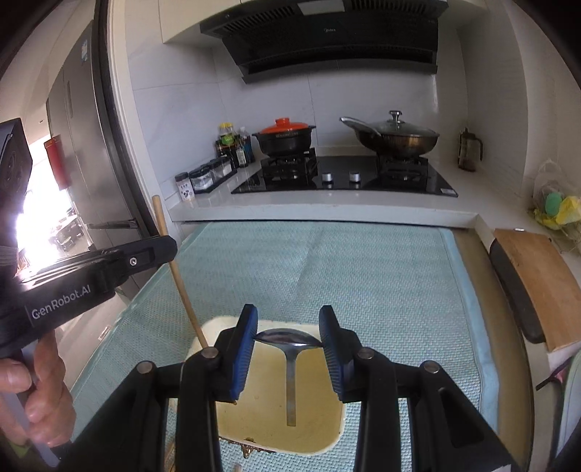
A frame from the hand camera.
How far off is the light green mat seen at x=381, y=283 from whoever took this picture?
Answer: Somewhere near 403 mm.
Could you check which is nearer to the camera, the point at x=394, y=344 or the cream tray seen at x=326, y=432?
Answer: I'd say the cream tray seen at x=326, y=432.
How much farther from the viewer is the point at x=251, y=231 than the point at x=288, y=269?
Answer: Looks like 145 mm.
